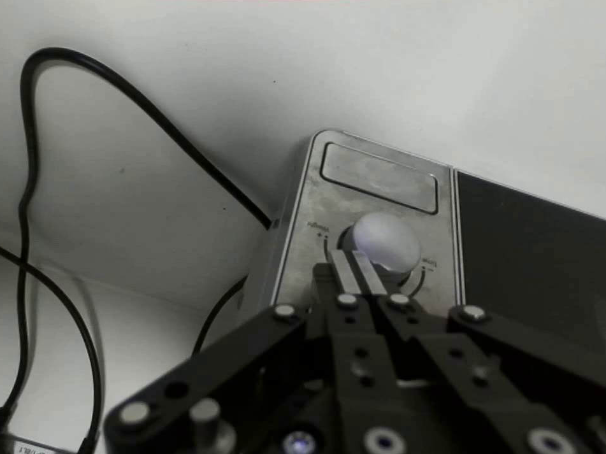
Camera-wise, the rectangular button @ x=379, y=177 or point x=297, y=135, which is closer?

The rectangular button @ x=379, y=177

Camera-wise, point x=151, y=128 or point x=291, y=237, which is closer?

Point x=291, y=237

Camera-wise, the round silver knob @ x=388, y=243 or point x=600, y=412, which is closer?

Point x=600, y=412

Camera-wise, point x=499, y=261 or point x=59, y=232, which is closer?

Point x=499, y=261

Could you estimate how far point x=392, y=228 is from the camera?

Approximately 0.188 metres

